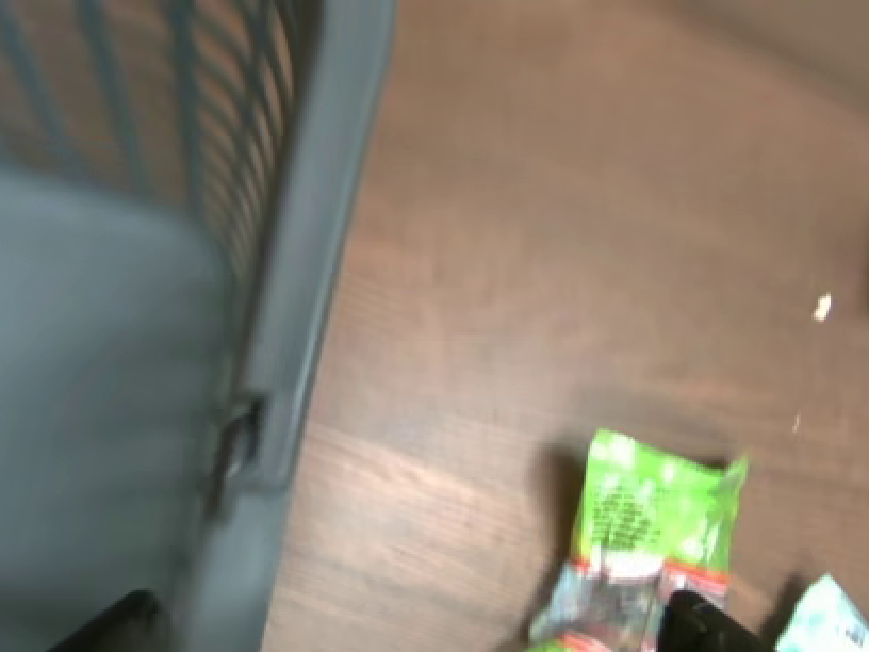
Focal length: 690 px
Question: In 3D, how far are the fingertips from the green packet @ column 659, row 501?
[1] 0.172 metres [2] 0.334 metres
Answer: [2] 0.334 metres

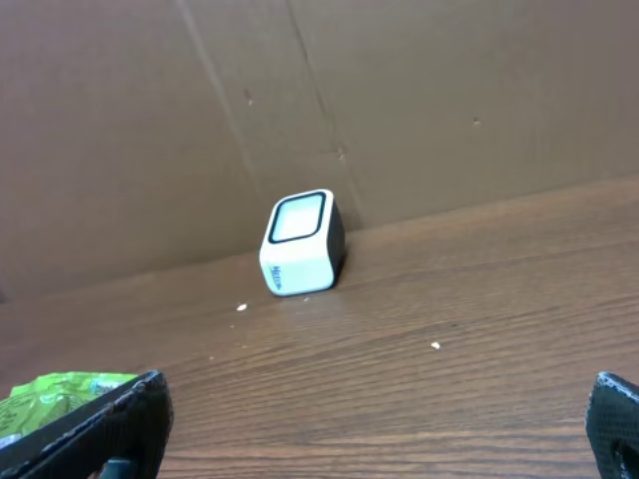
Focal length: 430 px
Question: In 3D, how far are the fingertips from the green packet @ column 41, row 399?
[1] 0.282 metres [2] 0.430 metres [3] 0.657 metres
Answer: [2] 0.430 metres

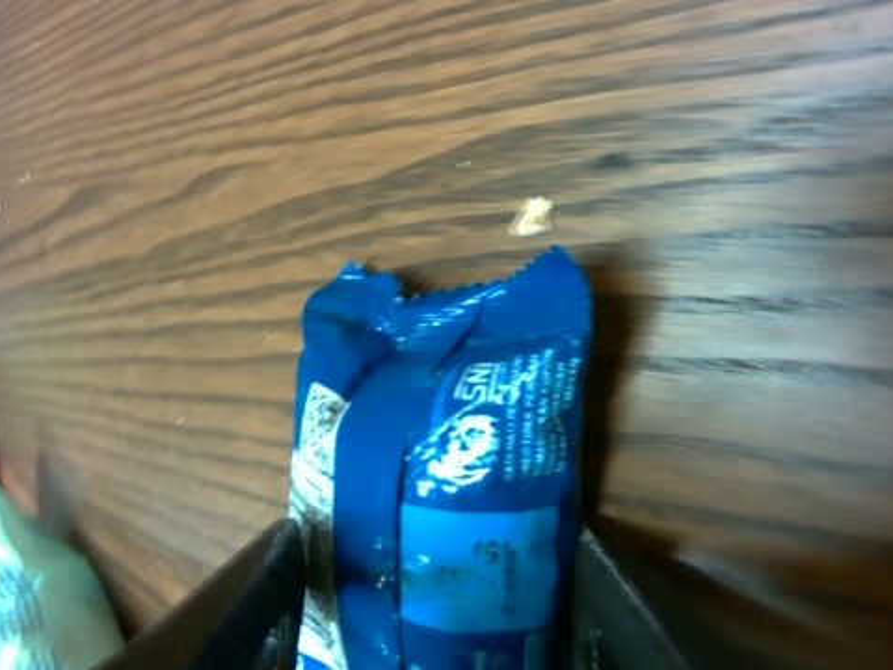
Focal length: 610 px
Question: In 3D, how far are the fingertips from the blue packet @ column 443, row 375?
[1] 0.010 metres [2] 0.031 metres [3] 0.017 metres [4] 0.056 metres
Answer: [2] 0.031 metres

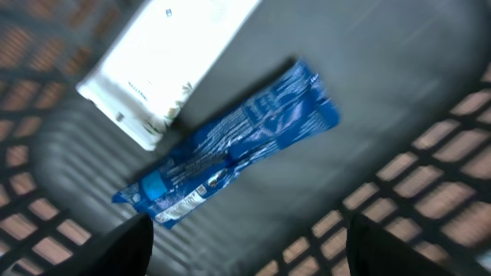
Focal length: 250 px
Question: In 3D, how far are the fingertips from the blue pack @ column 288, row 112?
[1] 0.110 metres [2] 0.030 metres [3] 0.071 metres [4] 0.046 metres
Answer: [1] 0.110 metres

